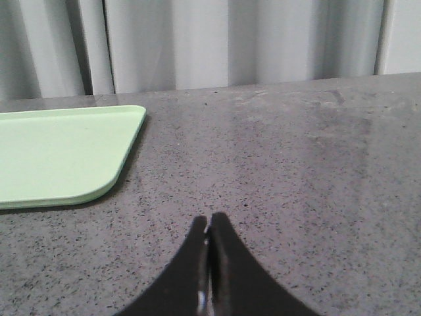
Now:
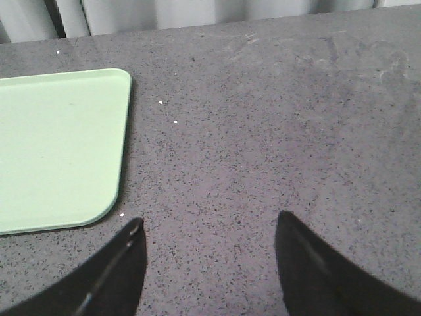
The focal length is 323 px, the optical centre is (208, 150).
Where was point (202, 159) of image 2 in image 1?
[208, 161]
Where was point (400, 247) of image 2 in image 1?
out of view
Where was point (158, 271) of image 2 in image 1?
[149, 242]
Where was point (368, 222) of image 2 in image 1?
[395, 205]
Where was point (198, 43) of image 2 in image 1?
[212, 96]
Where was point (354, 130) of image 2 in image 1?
[367, 142]
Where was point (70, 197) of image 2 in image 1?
[66, 186]
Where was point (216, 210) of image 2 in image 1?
[220, 196]
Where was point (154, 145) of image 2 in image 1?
[160, 153]
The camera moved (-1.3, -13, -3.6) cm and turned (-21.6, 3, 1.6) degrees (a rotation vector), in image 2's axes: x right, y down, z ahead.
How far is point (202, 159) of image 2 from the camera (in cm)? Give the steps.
In image 1: (208, 161)
Lens distortion: small
Corrected for the turn = (208, 161) rotated by (21.6, -3, -1.6) degrees = (189, 35)
Shift in y = 35 - 159 = -124 px
Pixels from centre = 35 - 150 = -115 px
Depth = (focal length · move down - pixels from centre · move ahead) / shift = (323 · (-13) - (-115) · (-3.6)) / (-124) = (-4199 - 414) / (-124) = -4613 / (-124) = 37.2 cm
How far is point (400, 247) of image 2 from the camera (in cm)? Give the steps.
In image 1: out of view, so can't triangulate
Depth by eye ≈ 29.0 cm
